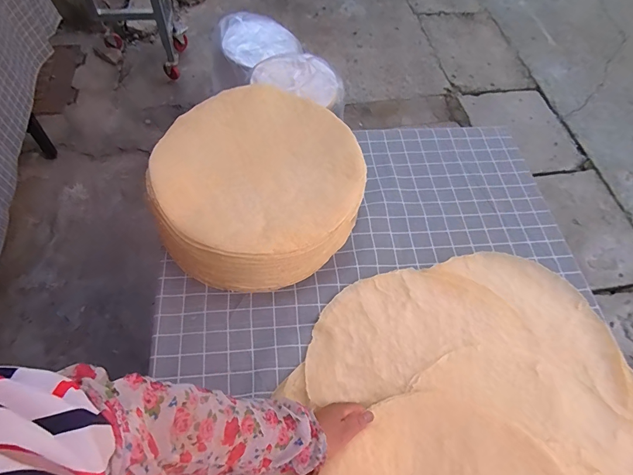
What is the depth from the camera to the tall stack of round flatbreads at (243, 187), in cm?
69.1
